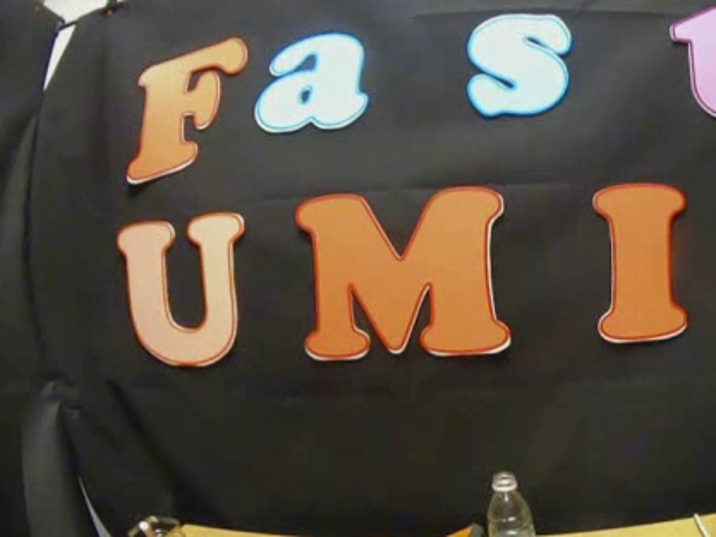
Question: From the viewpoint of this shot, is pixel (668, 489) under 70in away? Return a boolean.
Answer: true

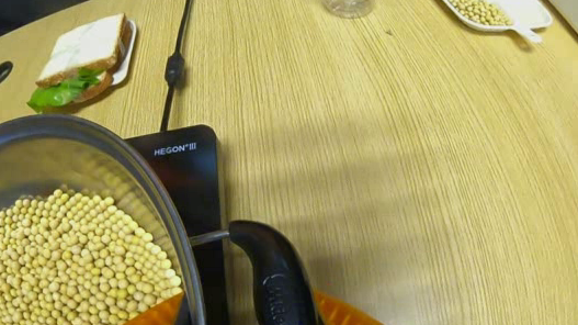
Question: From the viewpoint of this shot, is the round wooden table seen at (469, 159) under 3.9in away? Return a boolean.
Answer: false

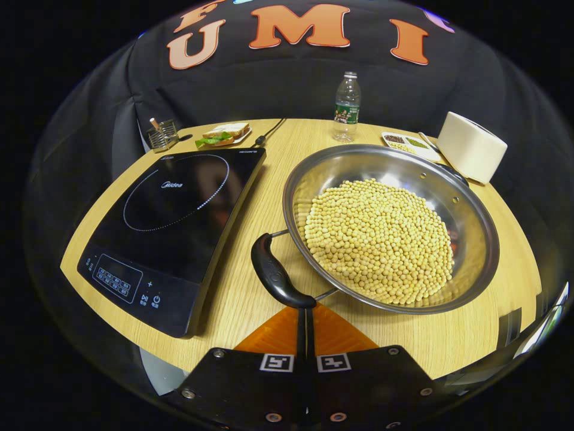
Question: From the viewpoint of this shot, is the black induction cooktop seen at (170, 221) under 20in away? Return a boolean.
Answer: true

